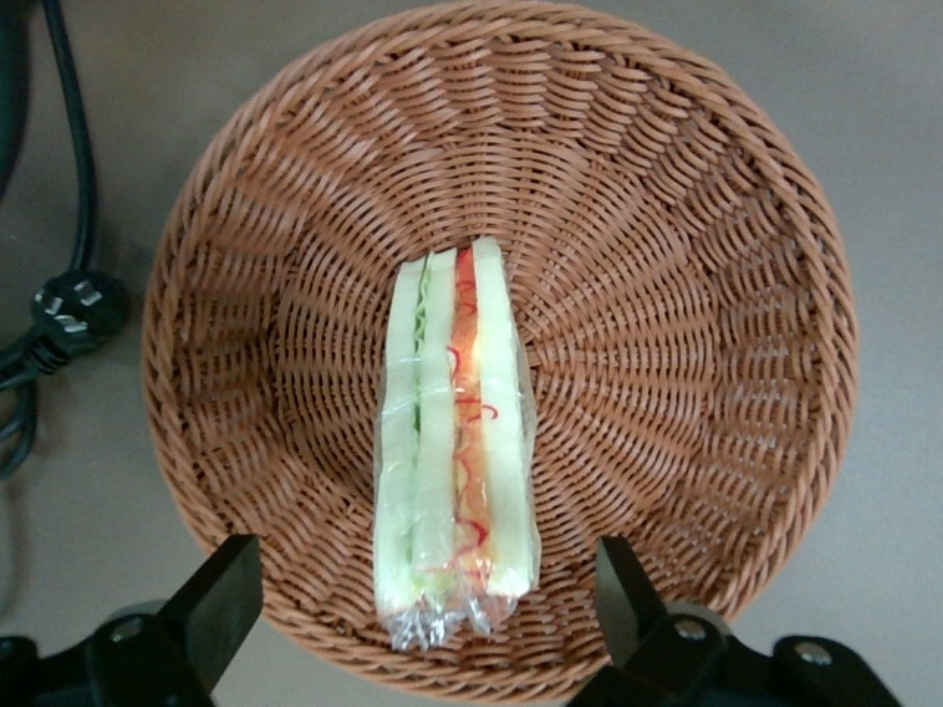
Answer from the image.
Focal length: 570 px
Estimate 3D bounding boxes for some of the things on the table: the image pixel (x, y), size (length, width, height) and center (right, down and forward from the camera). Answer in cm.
black power plug: [74, 312], [5.7, 3.2, 3.1], [-18.9, -1.3, 27.6] cm

